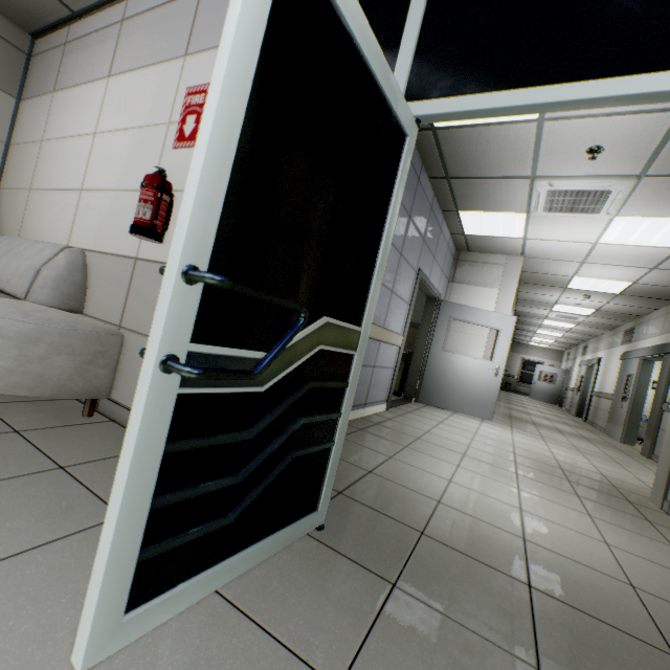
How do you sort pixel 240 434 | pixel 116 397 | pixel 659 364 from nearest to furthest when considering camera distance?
1. pixel 240 434
2. pixel 116 397
3. pixel 659 364

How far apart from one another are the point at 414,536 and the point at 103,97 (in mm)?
4066

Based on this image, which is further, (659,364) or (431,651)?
(659,364)

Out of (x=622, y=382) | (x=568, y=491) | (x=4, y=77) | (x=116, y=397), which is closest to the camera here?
(x=116, y=397)

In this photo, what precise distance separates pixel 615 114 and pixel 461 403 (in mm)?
4756

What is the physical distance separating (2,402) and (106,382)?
2.02 ft

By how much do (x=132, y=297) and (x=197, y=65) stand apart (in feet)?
5.53

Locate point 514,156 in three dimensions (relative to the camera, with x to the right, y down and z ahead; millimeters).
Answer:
(1982, -1970, 3697)

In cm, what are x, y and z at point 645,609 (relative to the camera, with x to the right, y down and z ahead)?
(145, 128, 156)

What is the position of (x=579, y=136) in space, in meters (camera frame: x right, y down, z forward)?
(2.33, -1.89, 3.19)

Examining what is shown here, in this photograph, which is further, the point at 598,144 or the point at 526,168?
the point at 526,168

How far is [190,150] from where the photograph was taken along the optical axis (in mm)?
2270

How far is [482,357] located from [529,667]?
617 centimetres

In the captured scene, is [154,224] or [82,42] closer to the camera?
[154,224]

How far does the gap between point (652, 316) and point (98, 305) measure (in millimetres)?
11072

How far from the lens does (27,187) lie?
132 inches

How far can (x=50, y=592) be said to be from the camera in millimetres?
958

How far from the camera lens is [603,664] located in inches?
46.4

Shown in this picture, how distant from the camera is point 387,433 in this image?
3646mm

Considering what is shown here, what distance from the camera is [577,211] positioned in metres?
4.41

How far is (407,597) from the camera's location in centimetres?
128

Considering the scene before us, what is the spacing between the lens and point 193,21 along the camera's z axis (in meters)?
2.42

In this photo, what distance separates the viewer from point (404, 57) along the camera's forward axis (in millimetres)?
1618
